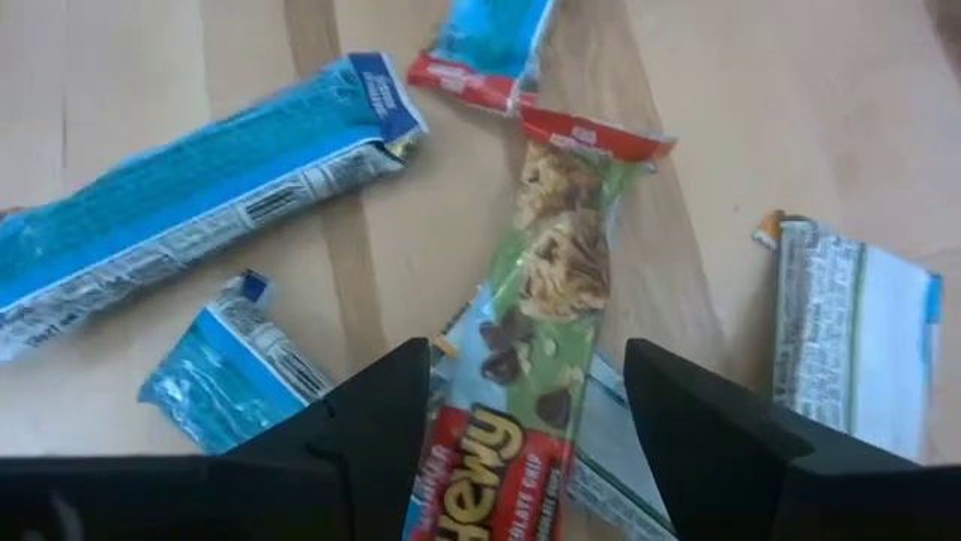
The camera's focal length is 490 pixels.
Operator: Sweeping across the image from its right edge, which of the small blue bar at column 481, row 38 or the silvery-blue wrapper would the gripper draw level with first?
Robot: the silvery-blue wrapper
Operator: A horizontal line sweeps down the photo from the top edge. Which of the long blue bar at column 182, row 197 or the silvery-blue wrapper does it touch first?
Robot: the long blue bar
Operator: Suppose the green-and-red Chewy bar at column 541, row 322 is pushed on its right side, camera view. Does it slide toward the silvery-blue wrapper?
Robot: no
Operator: Would a hand coming straight in from the left edge of the frame pass the long blue bar at column 182, row 197's horizontal position before reaching the small blue bar at column 481, row 38's?
Robot: yes
Operator: Is it false that the long blue bar at column 182, row 197 sits right of the photo's centre?
Robot: yes
